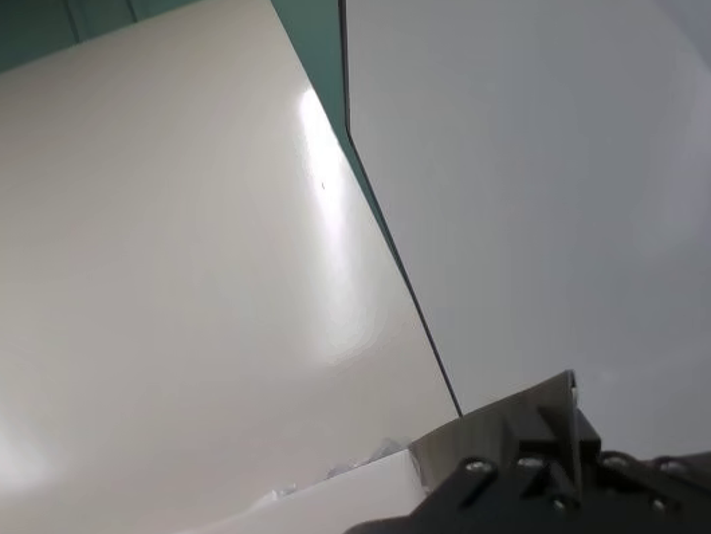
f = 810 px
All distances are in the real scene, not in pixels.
pixel x=294, y=2 distance from pixel x=290, y=366	0.85 metres.
pixel x=230, y=380 depth	1.35 metres.
depth of pixel x=294, y=2	1.77 metres.
pixel x=281, y=214 distance from pixel x=20, y=282	0.50 metres.
pixel x=234, y=26 distance to camera	1.73 metres.
estimated depth of pixel x=572, y=168	0.74 metres.
pixel x=20, y=282 depth	1.50 metres.
